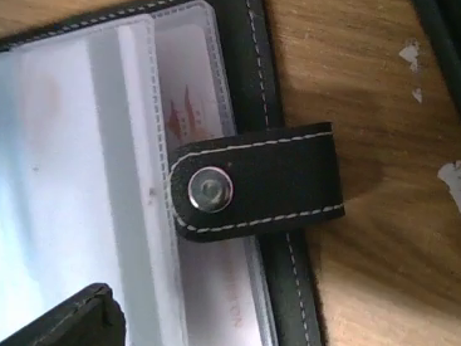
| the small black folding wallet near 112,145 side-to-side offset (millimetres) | left 46 |
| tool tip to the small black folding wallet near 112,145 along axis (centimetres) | 3.7 |
